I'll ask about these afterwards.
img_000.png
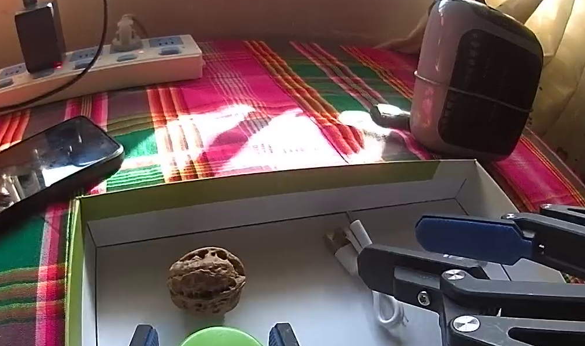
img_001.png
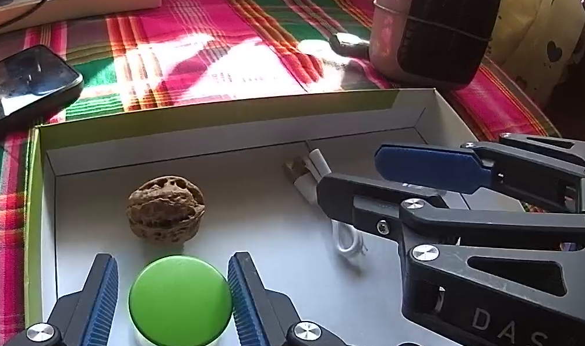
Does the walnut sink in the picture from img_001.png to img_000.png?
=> yes
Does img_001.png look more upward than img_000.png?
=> no
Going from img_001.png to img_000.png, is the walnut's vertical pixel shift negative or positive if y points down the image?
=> positive
